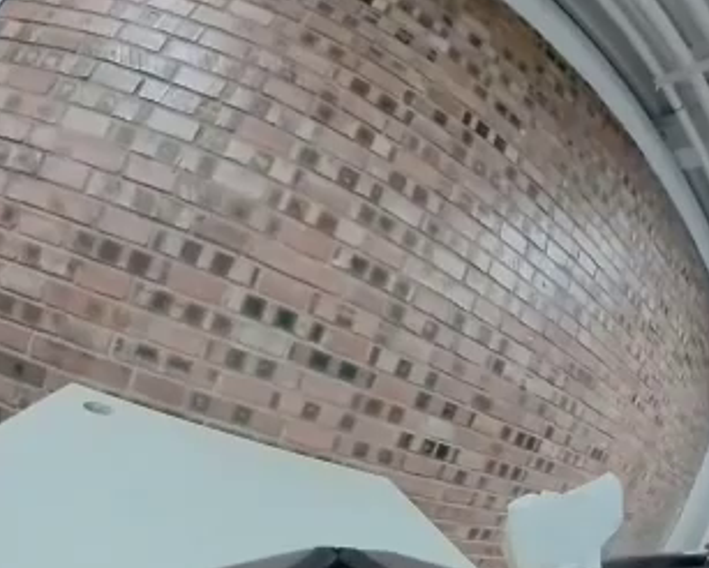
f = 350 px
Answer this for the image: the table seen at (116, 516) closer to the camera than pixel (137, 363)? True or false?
True
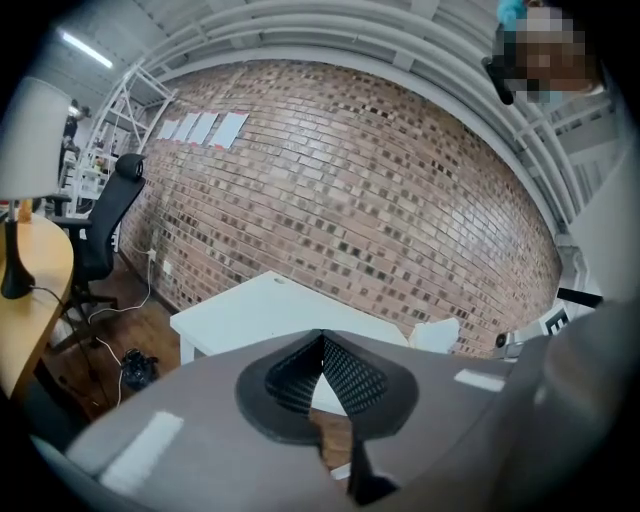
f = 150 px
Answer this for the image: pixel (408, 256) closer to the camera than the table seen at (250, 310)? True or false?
False
